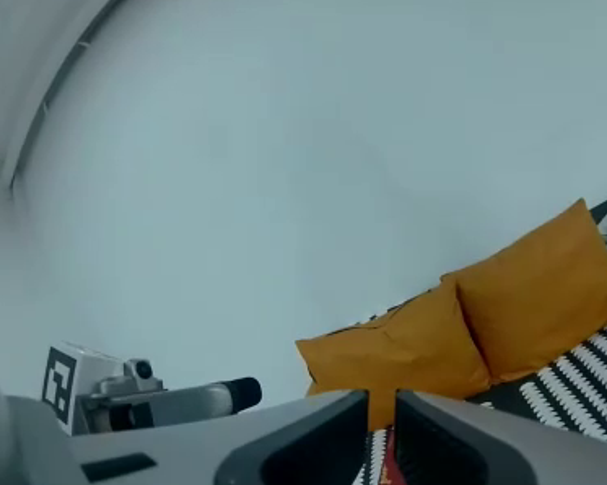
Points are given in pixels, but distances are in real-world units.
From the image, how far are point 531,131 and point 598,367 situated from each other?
75.4cm

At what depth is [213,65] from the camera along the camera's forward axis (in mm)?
880

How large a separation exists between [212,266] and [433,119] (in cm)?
94.4

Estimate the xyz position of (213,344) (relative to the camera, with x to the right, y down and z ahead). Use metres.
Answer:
(-0.416, 0.435, 1.079)

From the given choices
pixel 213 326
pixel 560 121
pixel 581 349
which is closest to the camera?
pixel 581 349

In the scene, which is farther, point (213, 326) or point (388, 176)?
point (213, 326)

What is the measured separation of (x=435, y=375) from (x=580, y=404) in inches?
14.97

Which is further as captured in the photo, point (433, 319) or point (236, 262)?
point (236, 262)

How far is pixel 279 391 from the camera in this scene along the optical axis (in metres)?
1.009

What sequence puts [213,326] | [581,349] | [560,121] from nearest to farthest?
[581,349], [560,121], [213,326]

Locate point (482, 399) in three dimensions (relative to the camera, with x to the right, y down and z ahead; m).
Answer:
(0.463, 0.438, 0.469)

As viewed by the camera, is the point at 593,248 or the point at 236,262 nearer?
the point at 593,248

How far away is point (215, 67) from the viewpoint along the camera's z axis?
87.8cm

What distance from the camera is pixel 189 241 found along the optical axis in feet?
3.350

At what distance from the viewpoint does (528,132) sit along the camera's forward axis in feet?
1.794

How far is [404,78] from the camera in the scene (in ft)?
2.192

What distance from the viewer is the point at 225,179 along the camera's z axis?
3.025 ft

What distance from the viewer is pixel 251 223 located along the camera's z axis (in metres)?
0.912

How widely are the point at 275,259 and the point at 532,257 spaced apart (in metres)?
0.826

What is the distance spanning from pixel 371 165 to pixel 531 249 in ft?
1.790

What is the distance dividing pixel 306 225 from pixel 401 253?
32.6 cm

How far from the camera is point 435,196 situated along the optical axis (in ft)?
2.248

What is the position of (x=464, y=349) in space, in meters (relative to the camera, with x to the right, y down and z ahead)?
(0.397, 0.275, 0.497)
